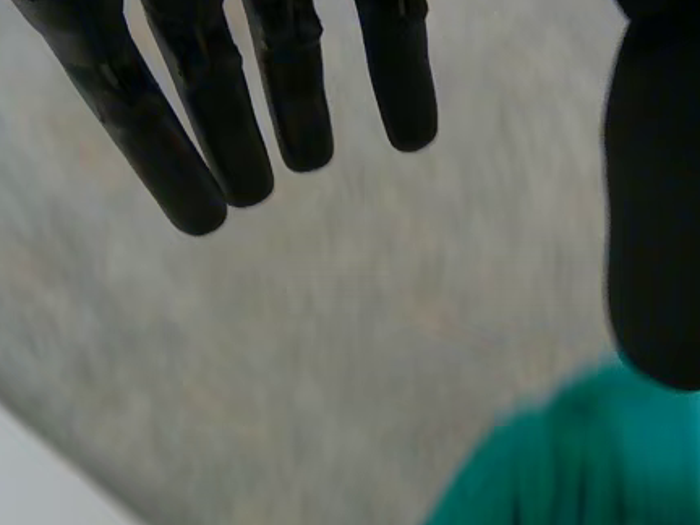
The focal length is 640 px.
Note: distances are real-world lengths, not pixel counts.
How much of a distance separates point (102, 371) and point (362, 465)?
20.5cm

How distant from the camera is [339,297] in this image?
486mm

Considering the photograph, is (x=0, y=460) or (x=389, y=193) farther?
(x=389, y=193)

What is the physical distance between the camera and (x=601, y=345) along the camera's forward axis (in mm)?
501

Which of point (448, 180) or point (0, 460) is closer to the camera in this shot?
point (0, 460)

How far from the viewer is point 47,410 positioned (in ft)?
1.54

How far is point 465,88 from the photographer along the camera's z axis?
496 mm

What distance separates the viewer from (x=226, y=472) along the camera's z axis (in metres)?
0.48

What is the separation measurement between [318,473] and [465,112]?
301mm

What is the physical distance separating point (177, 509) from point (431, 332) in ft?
0.77

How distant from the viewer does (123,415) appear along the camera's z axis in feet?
1.55

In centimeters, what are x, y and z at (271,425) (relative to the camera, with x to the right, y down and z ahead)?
(-5.9, 12.4, 48.1)

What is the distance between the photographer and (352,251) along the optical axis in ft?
1.60

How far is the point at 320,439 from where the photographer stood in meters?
0.48

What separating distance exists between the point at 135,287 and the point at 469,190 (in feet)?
0.86

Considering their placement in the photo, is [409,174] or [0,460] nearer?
[0,460]

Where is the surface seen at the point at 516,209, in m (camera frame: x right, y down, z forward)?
(0.131, -0.041, 0.497)

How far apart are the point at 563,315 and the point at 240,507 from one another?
293 mm

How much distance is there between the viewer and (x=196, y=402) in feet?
1.56

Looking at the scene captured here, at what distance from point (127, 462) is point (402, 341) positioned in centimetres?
22.4

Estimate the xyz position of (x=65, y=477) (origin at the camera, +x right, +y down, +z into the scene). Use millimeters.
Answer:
(-191, 145, 431)
